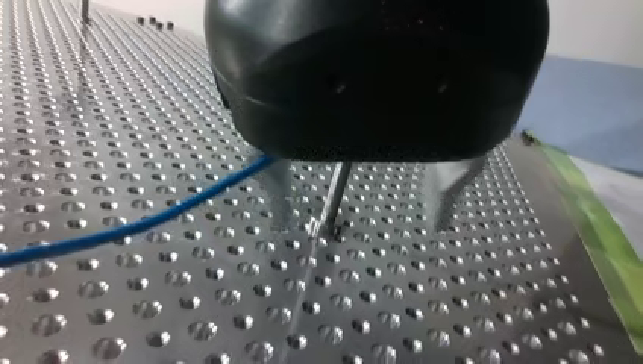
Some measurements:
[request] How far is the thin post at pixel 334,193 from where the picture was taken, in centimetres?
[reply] 23.0 centimetres
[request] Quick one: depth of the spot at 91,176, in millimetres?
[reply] 226 millimetres
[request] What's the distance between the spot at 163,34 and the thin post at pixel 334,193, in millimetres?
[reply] 487 millimetres
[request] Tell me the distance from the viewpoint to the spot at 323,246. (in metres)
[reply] 0.221 metres
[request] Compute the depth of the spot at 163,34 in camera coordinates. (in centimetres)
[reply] 61.0 centimetres
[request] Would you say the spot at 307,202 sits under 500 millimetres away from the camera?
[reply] Yes
